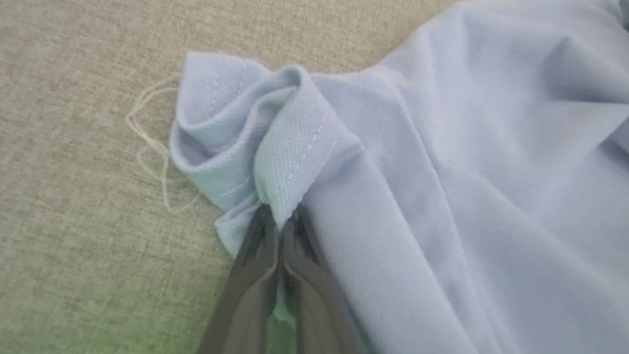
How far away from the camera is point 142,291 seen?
81mm

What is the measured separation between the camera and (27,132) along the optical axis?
0.084m

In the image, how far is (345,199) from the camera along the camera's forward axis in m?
0.100

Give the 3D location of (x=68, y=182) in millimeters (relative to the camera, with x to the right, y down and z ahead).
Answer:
(-67, 1, 83)

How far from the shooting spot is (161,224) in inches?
3.49

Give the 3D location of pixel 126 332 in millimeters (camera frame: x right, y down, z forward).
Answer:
(-47, 39, 77)

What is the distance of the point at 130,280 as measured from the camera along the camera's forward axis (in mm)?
81

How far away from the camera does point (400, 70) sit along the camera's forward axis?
5.27 inches

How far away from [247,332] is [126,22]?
0.351 ft

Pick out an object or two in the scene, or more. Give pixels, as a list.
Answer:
- loose white thread (152, 154)

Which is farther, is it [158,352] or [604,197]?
[604,197]

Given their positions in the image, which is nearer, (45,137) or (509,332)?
(45,137)

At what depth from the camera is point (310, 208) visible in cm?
9.8

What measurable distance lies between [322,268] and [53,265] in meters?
0.068

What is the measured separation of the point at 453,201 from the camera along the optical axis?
0.119 metres

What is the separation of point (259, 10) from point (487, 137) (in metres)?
0.100

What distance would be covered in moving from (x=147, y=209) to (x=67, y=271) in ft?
0.083

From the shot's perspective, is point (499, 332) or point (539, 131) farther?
point (539, 131)
